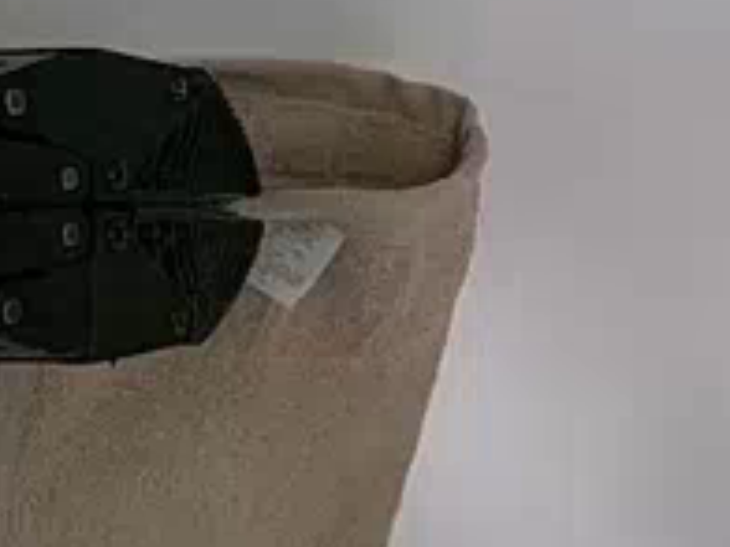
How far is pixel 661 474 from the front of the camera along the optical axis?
0.49 m

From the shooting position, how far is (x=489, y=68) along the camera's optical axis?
301mm

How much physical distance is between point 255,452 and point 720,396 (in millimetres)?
325

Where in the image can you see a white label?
(292, 262)

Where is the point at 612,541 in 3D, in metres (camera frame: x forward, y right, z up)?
(0.491, 0.153, -0.166)

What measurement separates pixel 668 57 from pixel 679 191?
0.243ft

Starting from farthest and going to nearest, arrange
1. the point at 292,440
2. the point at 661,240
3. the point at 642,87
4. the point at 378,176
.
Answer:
the point at 661,240, the point at 642,87, the point at 292,440, the point at 378,176

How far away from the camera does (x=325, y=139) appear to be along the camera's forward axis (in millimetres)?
255

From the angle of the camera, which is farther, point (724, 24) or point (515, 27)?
point (724, 24)

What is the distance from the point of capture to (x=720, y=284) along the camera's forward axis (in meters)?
0.44

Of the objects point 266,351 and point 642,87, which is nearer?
point 266,351

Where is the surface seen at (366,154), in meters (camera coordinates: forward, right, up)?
(0.259, 0.001, 0.038)

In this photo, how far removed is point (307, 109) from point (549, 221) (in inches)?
5.55

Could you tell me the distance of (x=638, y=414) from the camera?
0.45 m

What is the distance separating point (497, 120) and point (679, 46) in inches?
4.10

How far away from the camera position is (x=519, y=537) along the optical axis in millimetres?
437

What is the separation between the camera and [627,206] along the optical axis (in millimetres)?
370

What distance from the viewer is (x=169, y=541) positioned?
29.9 cm
